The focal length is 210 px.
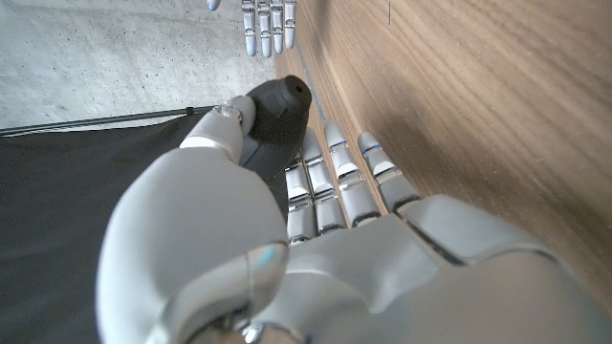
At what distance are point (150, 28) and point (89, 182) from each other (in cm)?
46.0

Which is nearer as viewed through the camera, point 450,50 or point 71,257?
point 450,50

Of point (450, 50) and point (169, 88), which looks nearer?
point (450, 50)

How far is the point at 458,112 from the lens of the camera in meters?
0.16

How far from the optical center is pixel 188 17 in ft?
2.17

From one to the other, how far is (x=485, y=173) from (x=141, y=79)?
0.99m

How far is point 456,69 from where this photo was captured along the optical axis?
158 mm

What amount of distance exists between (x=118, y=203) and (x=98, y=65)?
478 mm

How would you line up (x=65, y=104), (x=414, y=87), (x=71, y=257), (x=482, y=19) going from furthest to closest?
(x=65, y=104) → (x=71, y=257) → (x=414, y=87) → (x=482, y=19)

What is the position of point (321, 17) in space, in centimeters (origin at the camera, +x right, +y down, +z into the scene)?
(3.7, -26.6, 38.5)

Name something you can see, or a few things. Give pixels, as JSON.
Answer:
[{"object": "air blower", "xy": [273, 116]}]

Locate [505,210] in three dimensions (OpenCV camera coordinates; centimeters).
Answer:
(13.0, 1.9, 13.6)

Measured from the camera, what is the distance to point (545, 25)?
11.2 cm

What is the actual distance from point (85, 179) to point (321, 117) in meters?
0.67

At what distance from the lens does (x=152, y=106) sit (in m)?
0.85

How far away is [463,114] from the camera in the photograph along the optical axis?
0.16 meters

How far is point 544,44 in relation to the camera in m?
0.11

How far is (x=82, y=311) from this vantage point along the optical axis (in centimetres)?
42.7
